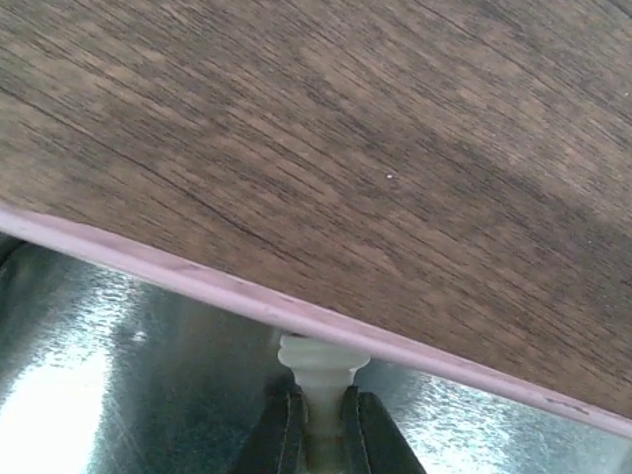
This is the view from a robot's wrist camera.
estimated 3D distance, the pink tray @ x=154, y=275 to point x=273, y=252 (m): 0.02
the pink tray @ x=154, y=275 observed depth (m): 0.10
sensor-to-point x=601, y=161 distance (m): 0.12
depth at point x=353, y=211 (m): 0.11
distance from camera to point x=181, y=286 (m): 0.10
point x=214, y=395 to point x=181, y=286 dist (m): 0.02
